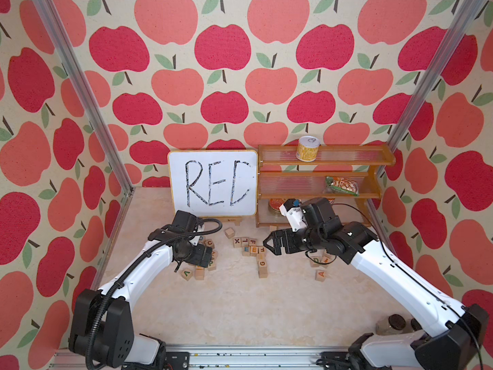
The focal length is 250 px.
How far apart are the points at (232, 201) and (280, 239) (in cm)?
40.1
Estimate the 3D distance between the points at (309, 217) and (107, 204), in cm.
87.2
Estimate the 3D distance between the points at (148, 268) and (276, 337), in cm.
51.2
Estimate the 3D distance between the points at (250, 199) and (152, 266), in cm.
57.3
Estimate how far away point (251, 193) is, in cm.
101.3
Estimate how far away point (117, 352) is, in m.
0.43
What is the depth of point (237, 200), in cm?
102.9
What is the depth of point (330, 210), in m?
0.57
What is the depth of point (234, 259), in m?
0.99
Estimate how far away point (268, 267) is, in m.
0.96
